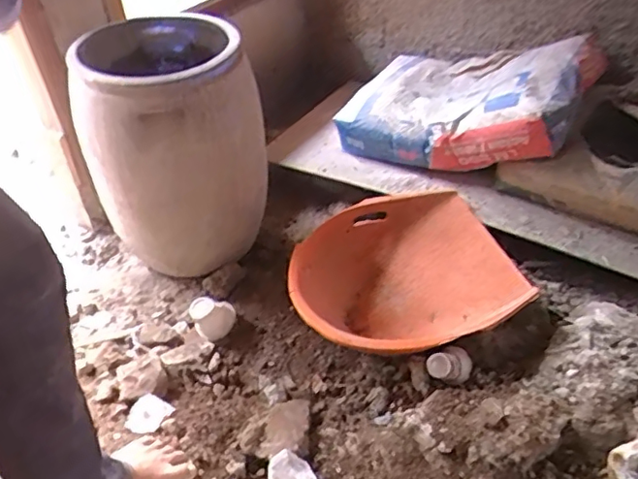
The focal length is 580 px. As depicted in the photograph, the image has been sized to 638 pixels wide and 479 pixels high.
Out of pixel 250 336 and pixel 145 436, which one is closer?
pixel 145 436

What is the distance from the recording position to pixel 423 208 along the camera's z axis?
48.13 inches

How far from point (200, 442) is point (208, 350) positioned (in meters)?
0.222

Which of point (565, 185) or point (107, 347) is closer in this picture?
point (565, 185)

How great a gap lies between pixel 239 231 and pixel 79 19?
0.573 m

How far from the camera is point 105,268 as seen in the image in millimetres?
1384

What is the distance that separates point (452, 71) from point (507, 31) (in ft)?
0.509

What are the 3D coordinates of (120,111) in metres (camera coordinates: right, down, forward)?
(-0.350, -0.226, 1.021)

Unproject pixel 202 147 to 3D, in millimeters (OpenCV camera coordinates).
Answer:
(-214, -168, 1061)

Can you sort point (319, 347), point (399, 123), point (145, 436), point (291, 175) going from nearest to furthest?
point (145, 436) → point (319, 347) → point (399, 123) → point (291, 175)

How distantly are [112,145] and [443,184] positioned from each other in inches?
27.51

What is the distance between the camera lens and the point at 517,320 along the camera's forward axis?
1094mm

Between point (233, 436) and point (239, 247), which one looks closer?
point (233, 436)

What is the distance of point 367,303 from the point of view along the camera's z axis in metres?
1.214

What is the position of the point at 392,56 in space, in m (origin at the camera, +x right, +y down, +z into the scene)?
(0.201, -0.503, 1.593)

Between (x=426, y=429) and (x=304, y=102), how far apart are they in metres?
1.063

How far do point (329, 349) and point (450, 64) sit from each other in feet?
2.556

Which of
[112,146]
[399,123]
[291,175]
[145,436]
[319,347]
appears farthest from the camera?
[291,175]

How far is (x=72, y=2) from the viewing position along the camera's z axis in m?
1.235

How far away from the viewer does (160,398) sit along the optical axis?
1054mm

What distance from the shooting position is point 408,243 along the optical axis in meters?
1.226

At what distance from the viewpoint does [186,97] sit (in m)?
1.034

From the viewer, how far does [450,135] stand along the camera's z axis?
1236 mm
